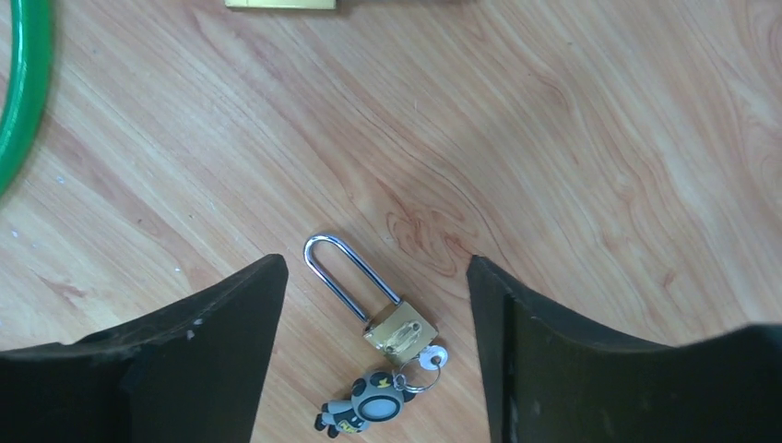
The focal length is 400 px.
Input: How far ahead, along the approach direction, is the silver shackle from the gripper fingers? Use a full sentence.
Output: The gripper's remaining advance to be level with the silver shackle is 3.6 cm.
Input: What's the distance between the gripper's fingertips and the padlock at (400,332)? Use a full sentence.
Output: Distance from the claw tips to the padlock is estimated at 6.4 cm.
Input: How far laterally do the gripper fingers have to travel to be aligned with the silver shackle? Use a full sentence.
Output: In the left-right direction, the silver shackle is displaced from the claw by 2.7 cm to the left.
